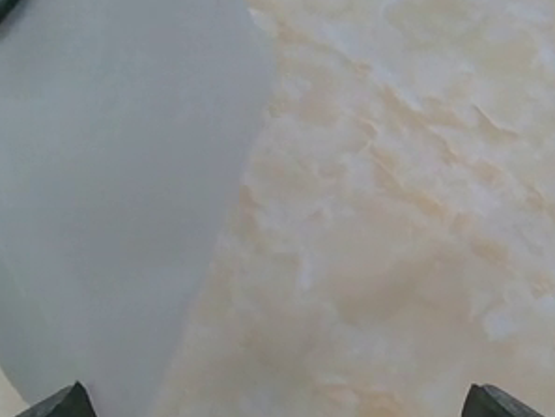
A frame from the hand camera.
- What's the z-distance of the surface at <533, 229> from the camera?
- 13.3 inches
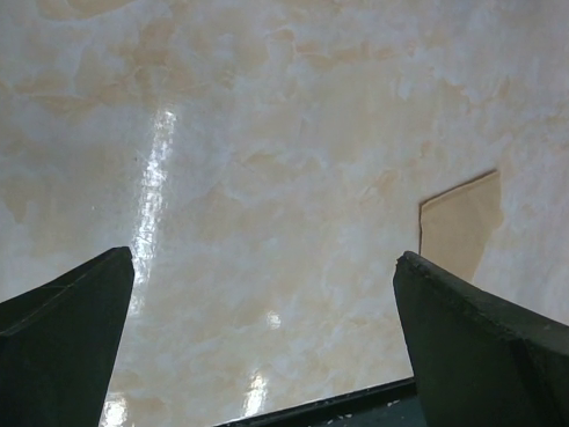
- What's the z-distance of the surface at <415, 206> from the camera?
- 14.5 inches
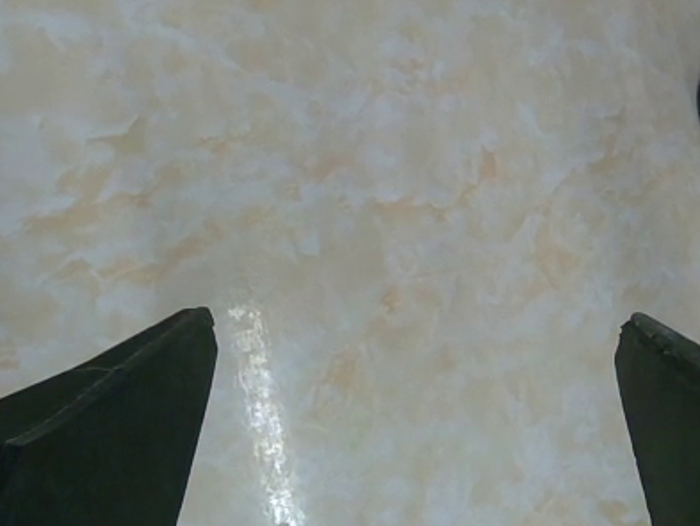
- What's the z-distance of the surface at <15, 309> from the camera?
- 11.5 inches
